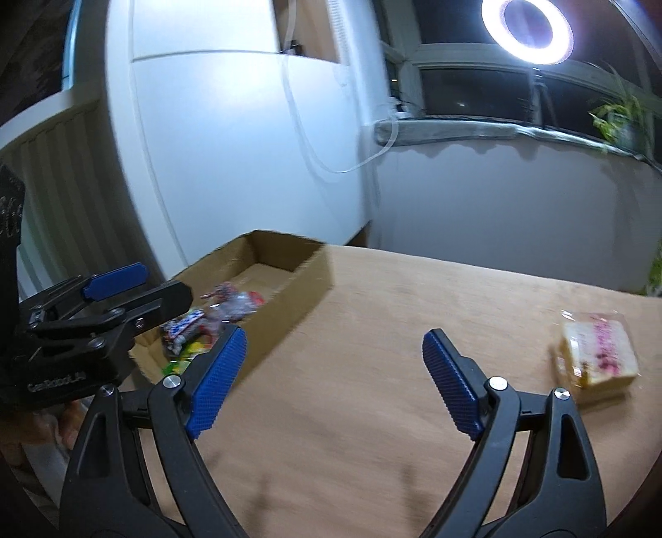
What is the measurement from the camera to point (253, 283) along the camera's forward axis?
14.70 inches

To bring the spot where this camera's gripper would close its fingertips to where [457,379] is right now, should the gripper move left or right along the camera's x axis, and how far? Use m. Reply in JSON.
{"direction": "right", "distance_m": 0.043}

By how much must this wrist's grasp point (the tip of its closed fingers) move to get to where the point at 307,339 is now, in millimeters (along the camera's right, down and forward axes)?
(-28, 49, 142)

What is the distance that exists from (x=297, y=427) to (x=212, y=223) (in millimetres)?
314

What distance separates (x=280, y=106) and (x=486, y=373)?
0.540 m

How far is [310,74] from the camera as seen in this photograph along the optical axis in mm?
480

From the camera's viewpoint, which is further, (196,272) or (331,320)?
(196,272)

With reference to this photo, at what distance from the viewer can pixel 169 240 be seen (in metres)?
0.301

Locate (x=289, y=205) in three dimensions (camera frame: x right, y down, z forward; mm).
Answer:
(-87, -115, 516)

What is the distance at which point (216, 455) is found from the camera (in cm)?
15.5

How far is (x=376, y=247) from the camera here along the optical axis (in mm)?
907

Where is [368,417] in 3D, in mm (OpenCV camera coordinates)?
(30, 127, 179)

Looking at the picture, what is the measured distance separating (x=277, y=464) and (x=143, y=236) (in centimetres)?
31.0

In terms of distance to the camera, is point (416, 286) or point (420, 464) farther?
point (416, 286)

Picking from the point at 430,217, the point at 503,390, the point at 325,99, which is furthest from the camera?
the point at 430,217

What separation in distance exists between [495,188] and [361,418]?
0.672 m

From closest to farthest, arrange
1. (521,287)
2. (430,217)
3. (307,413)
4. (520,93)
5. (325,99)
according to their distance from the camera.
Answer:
1. (307,413)
2. (521,287)
3. (325,99)
4. (430,217)
5. (520,93)

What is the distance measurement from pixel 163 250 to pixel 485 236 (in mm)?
780

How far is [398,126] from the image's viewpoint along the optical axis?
2.111ft

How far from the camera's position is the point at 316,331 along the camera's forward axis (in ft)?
0.912

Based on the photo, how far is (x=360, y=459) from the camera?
14.7 cm

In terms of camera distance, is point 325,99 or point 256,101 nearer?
point 256,101

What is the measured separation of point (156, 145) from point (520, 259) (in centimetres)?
89.5

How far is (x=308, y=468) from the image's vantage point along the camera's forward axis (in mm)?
145

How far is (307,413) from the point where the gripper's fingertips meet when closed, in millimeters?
114

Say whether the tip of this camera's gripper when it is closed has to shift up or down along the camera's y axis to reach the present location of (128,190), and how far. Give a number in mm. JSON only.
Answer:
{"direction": "up", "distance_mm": 126}

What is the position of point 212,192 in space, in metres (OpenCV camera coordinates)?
(-0.185, -0.107, 0.356)
